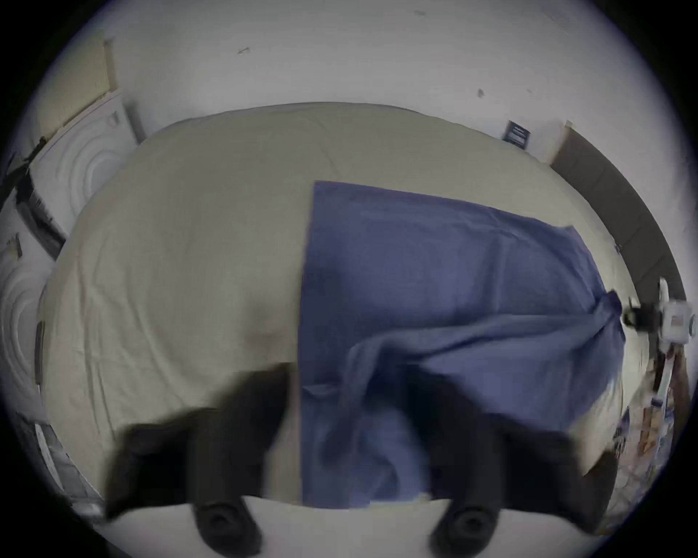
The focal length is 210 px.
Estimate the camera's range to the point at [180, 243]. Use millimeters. The depth is 192 mm.
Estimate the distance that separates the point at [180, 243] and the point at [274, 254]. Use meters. I get 0.13 m.
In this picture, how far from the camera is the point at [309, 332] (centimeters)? Maybe 16 cm.
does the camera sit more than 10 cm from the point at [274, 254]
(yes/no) yes
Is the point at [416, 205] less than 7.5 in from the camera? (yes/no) no
